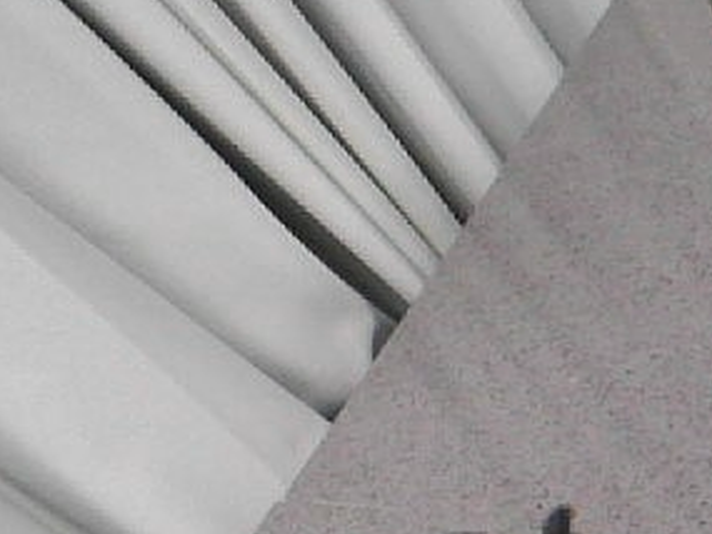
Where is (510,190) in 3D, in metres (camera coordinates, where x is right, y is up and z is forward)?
(0.111, 0.055, 0.883)

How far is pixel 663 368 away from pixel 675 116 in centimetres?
24.7

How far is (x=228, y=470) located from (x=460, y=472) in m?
0.146

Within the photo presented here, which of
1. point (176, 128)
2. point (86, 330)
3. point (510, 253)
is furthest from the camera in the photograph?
point (510, 253)

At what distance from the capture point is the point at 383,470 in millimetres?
720

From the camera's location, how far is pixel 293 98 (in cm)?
77.5

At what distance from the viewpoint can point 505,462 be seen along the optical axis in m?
0.651

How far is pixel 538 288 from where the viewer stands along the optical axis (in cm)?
76.0

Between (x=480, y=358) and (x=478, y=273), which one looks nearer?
(x=480, y=358)

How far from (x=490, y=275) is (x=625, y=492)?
0.836 ft

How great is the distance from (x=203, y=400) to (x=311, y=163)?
16.3 cm

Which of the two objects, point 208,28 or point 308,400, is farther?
point 308,400

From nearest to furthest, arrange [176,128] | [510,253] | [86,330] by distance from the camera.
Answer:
[86,330] < [176,128] < [510,253]

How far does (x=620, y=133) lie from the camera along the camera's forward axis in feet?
2.768

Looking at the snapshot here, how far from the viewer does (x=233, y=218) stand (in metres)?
0.754

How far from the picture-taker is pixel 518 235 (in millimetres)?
826

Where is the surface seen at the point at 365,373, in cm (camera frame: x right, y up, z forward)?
(0.7, -7.3, 85.6)

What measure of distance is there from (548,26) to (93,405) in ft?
1.558

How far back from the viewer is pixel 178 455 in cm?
71.3

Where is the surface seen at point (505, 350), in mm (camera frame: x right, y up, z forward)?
(89, -50, 731)

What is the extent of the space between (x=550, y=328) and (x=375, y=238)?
0.496ft

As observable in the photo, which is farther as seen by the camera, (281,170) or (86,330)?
(281,170)

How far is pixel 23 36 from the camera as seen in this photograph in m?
0.664
